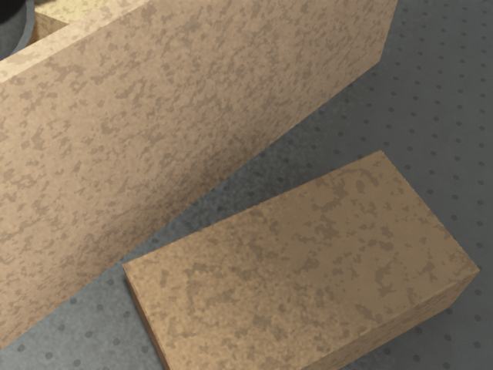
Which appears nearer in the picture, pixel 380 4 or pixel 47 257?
pixel 47 257

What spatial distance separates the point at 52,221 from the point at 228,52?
87 mm

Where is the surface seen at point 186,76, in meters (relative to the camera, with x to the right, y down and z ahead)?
(-0.021, -0.038, 0.203)

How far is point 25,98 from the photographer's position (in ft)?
0.511

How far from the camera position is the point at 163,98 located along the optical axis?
0.660ft

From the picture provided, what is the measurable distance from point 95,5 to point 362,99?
0.146 meters

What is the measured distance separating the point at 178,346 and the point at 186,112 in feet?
0.278

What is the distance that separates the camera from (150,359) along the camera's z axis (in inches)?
9.00

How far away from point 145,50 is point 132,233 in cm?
9.3

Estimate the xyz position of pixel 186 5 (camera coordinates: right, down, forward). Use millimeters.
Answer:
(-19, -56, 179)

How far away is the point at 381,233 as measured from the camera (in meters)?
0.221

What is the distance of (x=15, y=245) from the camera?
0.193 metres

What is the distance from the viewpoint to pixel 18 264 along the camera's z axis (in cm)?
20.1

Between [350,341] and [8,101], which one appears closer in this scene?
[8,101]

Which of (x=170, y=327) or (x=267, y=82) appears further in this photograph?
(x=267, y=82)

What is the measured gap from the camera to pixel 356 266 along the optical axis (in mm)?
213

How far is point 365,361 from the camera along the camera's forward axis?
0.758ft
